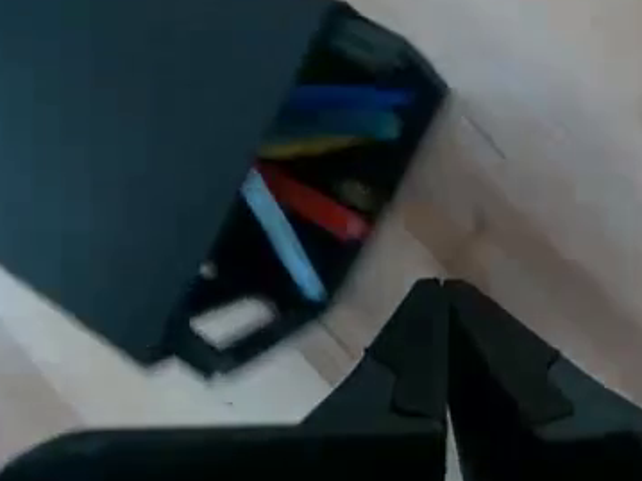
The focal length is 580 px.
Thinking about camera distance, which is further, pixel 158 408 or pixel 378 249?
pixel 158 408

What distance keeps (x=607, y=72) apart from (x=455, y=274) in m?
0.045

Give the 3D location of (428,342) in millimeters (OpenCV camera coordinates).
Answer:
(14, 13, 76)

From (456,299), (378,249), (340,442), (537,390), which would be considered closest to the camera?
(340,442)

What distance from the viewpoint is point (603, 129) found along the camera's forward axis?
0.309ft

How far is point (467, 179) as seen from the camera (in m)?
0.104

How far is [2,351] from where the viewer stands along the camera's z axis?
15.1 centimetres

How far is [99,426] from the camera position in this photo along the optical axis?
0.141 metres

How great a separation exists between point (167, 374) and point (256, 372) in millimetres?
22

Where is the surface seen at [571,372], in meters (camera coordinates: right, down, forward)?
(0.030, 0.016, 0.067)

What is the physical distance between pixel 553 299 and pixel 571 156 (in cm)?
2.6

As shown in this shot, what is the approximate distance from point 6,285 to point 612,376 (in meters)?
0.136

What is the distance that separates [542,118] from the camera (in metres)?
0.098

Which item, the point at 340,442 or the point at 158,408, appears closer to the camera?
the point at 340,442

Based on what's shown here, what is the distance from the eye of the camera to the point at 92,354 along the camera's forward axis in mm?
140

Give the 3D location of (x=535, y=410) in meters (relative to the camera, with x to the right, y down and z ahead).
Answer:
(0.024, 0.019, 0.062)

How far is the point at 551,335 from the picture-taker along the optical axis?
0.100 meters

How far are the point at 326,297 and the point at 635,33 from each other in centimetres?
7.3

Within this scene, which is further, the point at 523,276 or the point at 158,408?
the point at 158,408

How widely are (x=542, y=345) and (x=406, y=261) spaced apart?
0.039 metres

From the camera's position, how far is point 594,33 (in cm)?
9.3

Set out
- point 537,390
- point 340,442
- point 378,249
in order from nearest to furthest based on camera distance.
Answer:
point 340,442 → point 537,390 → point 378,249

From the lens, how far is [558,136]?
9.7 centimetres
